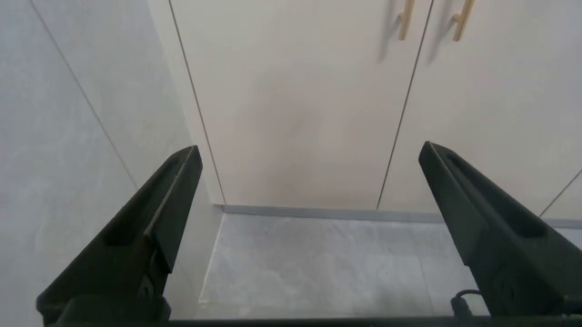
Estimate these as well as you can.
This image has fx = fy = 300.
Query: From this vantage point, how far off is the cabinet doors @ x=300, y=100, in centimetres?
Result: 52 cm
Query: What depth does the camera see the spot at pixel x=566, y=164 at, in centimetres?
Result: 63 cm
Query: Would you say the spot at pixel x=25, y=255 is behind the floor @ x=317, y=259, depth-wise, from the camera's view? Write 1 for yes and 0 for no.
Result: 0
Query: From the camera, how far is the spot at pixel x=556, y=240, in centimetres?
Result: 8 cm
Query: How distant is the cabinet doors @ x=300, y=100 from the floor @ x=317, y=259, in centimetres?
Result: 43 cm
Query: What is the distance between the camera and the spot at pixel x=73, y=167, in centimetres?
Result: 31 cm
